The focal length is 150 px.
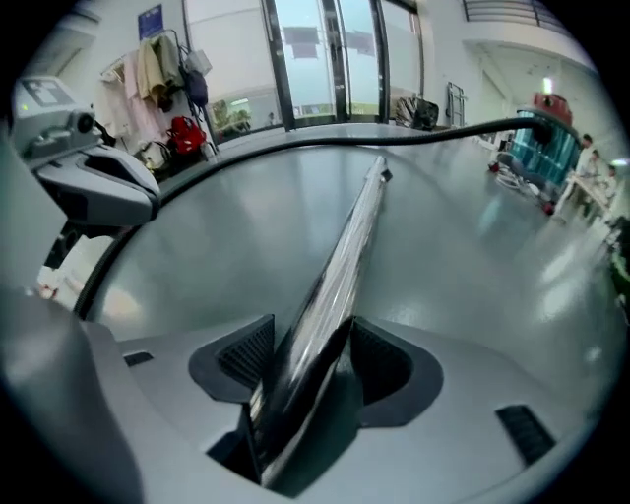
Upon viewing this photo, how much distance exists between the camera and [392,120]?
1950 mm

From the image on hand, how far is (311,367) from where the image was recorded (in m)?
0.071

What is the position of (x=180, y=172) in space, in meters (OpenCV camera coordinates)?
(-1.251, -0.707, 1.072)

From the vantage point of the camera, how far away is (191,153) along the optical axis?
101.6 cm

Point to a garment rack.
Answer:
[162,70]

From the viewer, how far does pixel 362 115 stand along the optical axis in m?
1.833

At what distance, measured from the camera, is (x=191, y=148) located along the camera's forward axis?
3.177 ft

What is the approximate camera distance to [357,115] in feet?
5.967

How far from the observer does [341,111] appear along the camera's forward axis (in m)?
1.729

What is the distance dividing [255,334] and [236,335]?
0.043 ft

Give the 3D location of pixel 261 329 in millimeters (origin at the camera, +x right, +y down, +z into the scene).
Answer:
(-28, 48, 76)

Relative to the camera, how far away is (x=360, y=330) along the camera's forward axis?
0.076 metres
